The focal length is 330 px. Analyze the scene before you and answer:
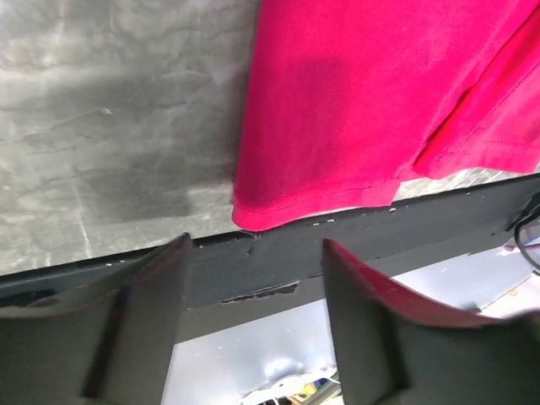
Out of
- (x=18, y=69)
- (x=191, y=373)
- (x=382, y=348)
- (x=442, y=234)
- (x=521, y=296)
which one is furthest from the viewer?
(x=521, y=296)

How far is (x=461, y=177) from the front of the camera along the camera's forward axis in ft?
0.794

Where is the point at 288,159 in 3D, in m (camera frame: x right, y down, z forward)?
(0.009, -0.020, 0.146)

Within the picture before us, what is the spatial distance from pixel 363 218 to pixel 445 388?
0.182 meters

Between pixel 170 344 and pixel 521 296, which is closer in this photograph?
pixel 170 344

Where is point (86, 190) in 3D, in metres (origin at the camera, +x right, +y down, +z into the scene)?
(-0.072, -0.006, 0.130)

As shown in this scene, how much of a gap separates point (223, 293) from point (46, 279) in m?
0.106

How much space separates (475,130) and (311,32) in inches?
4.56

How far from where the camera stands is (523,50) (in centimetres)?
15.0

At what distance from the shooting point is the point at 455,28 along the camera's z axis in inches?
5.07

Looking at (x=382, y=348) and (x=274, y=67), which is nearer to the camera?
(x=382, y=348)

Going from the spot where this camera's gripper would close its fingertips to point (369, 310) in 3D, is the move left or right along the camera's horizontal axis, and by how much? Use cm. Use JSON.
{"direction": "right", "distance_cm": 3.0}

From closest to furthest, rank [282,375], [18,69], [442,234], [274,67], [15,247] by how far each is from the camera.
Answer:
[18,69]
[274,67]
[15,247]
[442,234]
[282,375]

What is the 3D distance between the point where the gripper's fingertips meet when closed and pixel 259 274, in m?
0.084

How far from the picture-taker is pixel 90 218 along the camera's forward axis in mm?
141

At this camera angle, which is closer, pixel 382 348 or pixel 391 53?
pixel 382 348

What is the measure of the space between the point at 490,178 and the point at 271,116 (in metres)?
0.222

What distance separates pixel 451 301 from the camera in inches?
22.48

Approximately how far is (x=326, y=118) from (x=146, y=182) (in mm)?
81

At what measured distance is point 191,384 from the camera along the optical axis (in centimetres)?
36.2

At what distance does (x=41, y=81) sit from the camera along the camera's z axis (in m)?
0.096

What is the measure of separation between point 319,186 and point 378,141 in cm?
3.6

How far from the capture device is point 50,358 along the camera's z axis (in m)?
0.057

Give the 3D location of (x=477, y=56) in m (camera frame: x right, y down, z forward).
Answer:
(0.092, -0.065, 0.144)

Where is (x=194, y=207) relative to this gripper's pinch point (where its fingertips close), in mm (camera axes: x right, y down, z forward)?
(-30, -16, 11)

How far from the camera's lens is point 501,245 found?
1.365 ft

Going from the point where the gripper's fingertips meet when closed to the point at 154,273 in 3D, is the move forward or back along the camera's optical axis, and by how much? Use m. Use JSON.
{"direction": "back", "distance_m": 0.044}
